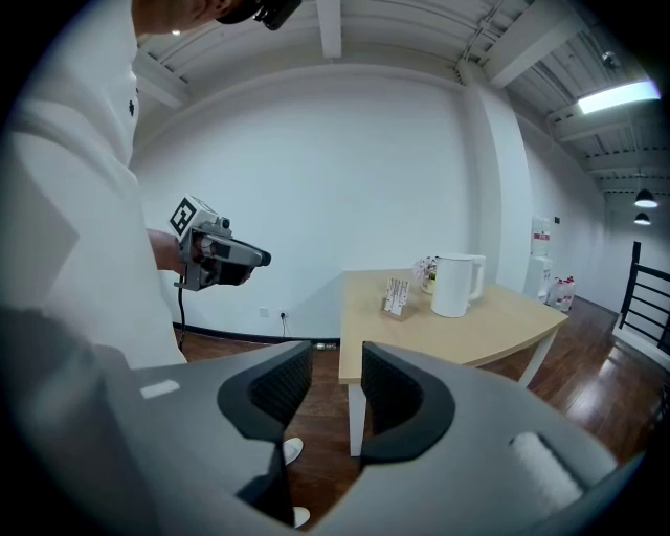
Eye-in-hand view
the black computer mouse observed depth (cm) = black computer mouse not found
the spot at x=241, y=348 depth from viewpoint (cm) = 139
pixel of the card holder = x=395, y=296
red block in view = no
